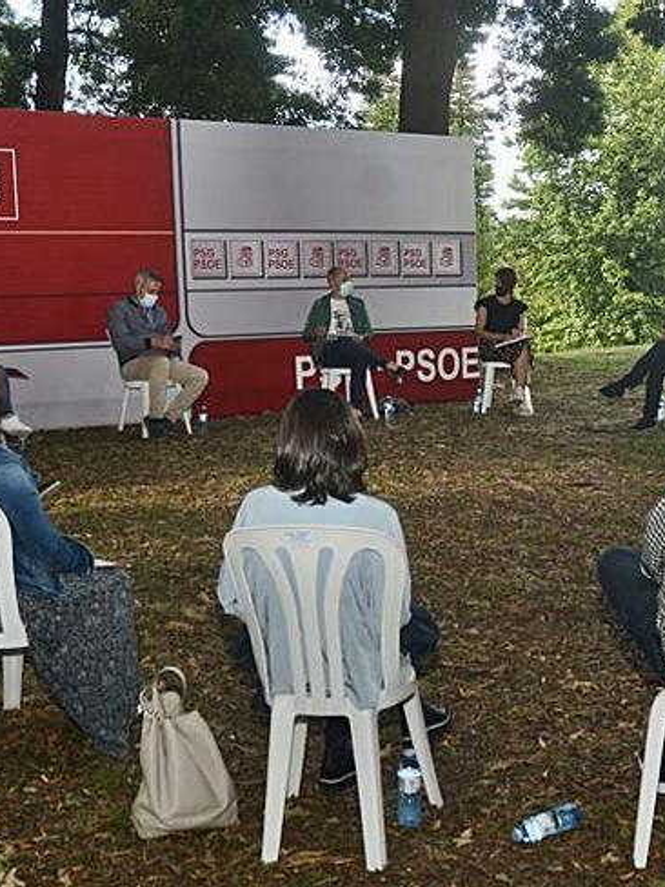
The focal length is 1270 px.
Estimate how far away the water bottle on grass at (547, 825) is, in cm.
342.8
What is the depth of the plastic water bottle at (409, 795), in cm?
346.5
